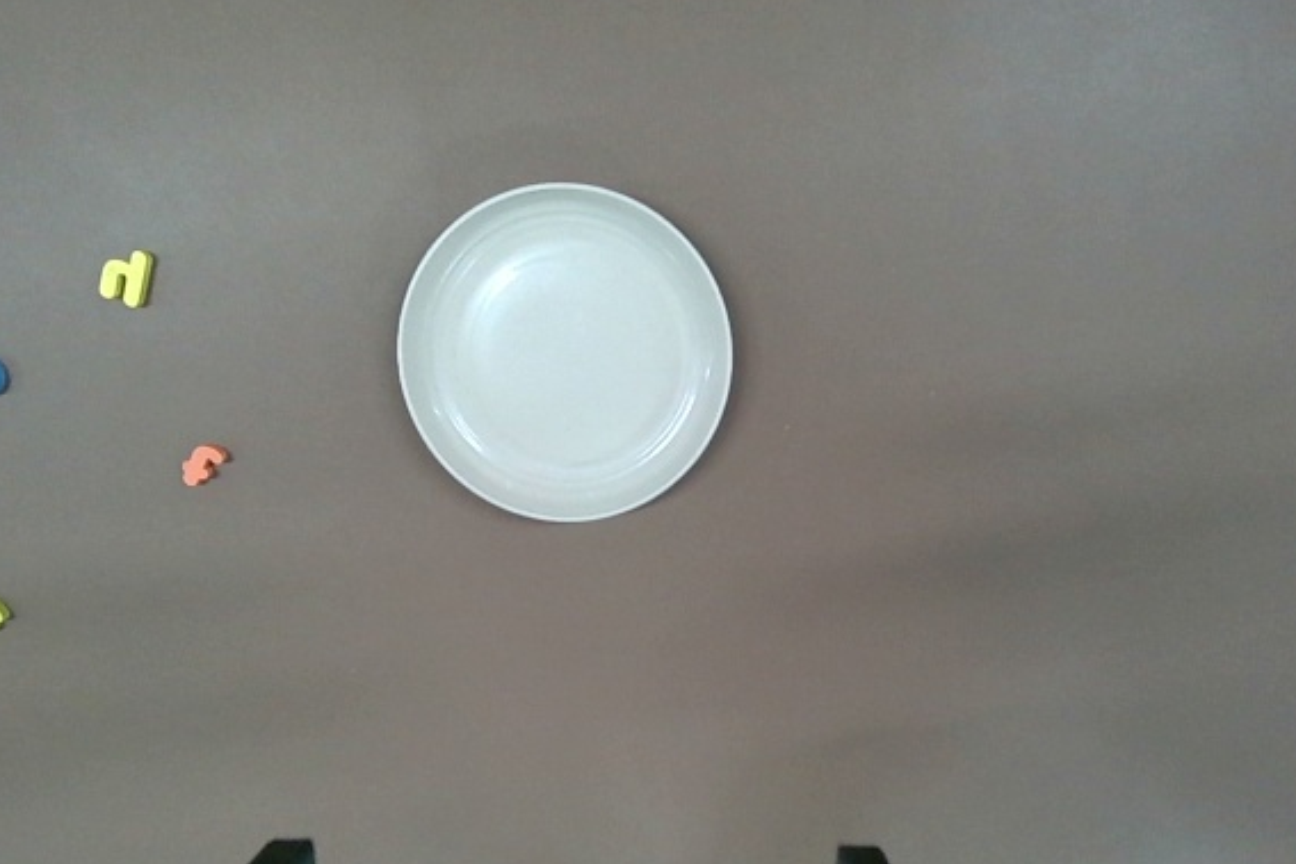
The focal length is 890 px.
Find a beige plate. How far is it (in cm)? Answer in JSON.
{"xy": [564, 349], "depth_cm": 54.2}
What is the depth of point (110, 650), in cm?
60.5
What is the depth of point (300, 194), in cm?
51.7
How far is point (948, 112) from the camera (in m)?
0.507
